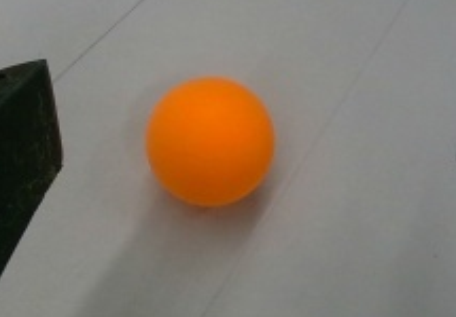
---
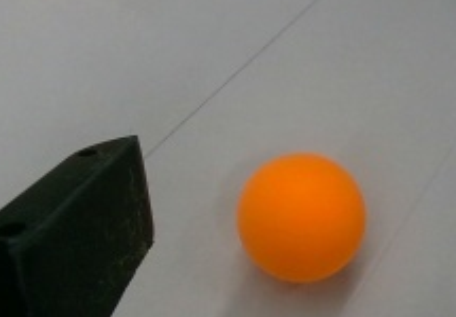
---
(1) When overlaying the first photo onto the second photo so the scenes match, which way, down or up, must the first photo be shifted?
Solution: Down.
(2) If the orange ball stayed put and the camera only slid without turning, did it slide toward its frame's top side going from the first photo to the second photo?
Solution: Yes.
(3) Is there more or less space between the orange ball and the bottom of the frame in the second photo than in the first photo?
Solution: Less.
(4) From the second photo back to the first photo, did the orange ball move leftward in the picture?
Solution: Yes.
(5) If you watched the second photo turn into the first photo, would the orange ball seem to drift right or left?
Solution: Left.
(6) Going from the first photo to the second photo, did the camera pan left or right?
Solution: Left.
